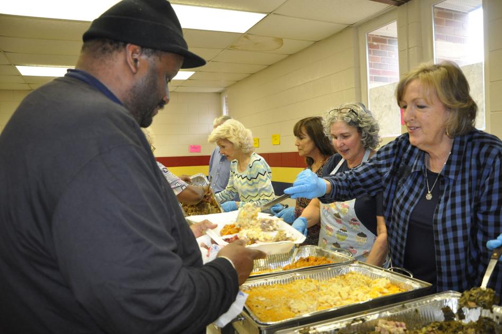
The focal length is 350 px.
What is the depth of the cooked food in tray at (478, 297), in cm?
128.6
